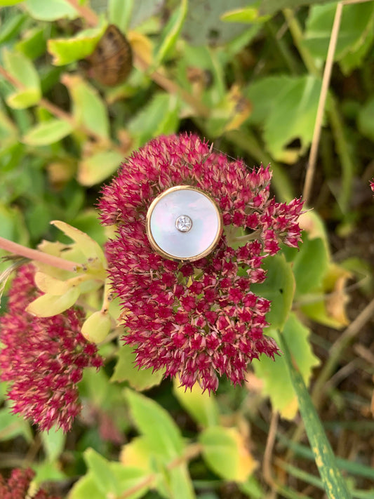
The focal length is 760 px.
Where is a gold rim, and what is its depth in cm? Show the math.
Location: (165, 253)
Endpoints: (145, 217), (222, 232)
Size in the image = sqrt((222 - 145)**2 + (232 - 217)**2) = 78 px
Real size ~ 2.0 cm
Depth = focal length * real size / size in the image = 760 * 2.0 / 78 = 19.5 cm
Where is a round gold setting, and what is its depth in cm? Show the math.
Location: (184, 224)
Endpoints: (146, 222), (222, 225)
Size in the image = sqrt((222 - 146)**2 + (225 - 222)**2) = 76 px
Real size ~ 1.9 cm
Depth = focal length * real size / size in the image = 760 * 1.9 / 76 = 19.0 cm
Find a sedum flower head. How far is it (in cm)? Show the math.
Location: (205, 288)
Endpoints: (186, 134), (205, 389)
Size in the image = sqrt((205 - 186)**2 + (389 - 134)**2) = 256 px
Real size ~ 6.6 cm
Depth = focal length * real size / size in the image = 760 * 6.6 / 256 = 19.6 cm
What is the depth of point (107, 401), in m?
0.338
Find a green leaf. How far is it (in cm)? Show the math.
Location: (280, 370)
Endpoints: (276, 409), (298, 319)
Size in the image = sqrt((298 - 276)**2 + (409 - 319)**2) = 93 px
Real size ~ 3.1 cm
Depth = focal length * real size / size in the image = 760 * 3.1 / 93 = 25.3 cm
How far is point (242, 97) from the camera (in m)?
0.306
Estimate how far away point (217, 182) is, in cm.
20.0
